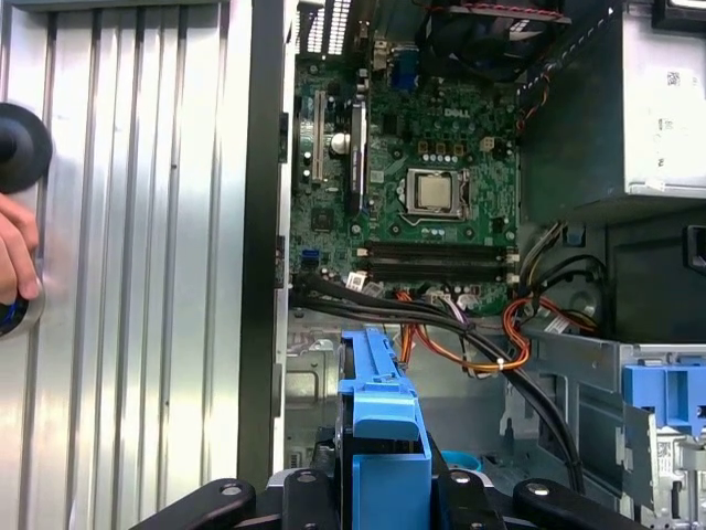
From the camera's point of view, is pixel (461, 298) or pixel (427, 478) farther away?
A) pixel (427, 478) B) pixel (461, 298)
B
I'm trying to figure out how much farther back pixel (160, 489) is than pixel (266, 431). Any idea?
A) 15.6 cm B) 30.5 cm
A
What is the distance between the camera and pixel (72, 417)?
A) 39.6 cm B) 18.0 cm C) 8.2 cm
A
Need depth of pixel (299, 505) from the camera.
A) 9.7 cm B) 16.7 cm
A
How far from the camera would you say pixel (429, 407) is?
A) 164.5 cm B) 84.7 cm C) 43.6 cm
C
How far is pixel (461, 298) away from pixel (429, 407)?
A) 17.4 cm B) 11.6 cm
B
